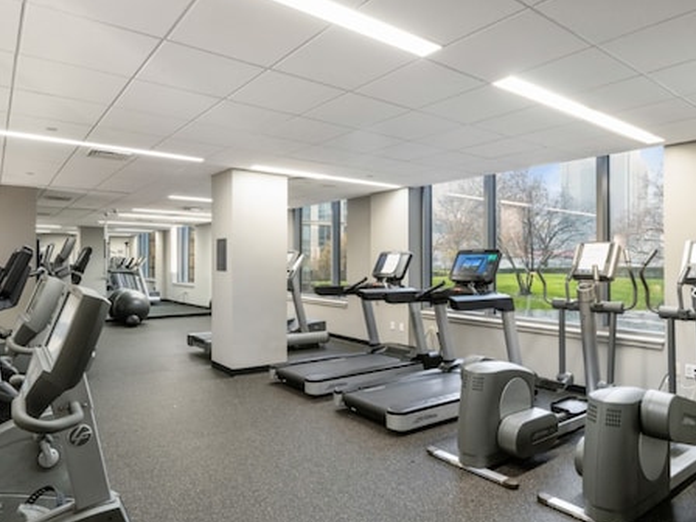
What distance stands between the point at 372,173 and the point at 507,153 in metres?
1.71

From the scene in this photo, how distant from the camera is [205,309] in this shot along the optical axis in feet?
41.0

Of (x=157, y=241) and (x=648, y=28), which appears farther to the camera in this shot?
(x=157, y=241)

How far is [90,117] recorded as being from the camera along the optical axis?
365cm

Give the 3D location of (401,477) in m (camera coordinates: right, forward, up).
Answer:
(0.34, 3.13, -1.43)

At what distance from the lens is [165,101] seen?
335 centimetres

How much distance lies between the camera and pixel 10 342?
8.30 ft

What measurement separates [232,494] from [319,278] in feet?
22.9

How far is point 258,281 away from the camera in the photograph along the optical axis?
19.3 feet

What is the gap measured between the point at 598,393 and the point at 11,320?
7.91m

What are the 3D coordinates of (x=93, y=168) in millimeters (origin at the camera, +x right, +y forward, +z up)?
(-3211, 5587, 1165)

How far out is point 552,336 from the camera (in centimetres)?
557

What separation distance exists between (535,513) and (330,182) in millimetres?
4933

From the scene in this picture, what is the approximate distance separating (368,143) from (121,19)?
2.80m

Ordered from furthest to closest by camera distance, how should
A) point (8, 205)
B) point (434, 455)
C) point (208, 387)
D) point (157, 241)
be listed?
point (157, 241)
point (8, 205)
point (208, 387)
point (434, 455)

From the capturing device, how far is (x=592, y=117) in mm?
3991

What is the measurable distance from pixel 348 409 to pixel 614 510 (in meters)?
2.39

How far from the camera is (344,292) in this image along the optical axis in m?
6.20

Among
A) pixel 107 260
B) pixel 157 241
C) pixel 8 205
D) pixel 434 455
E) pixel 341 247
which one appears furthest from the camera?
pixel 157 241

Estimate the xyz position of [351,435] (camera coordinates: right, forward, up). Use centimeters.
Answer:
(2, 386, -144)

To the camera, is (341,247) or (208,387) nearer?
(208,387)

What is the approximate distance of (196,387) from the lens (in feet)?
16.8
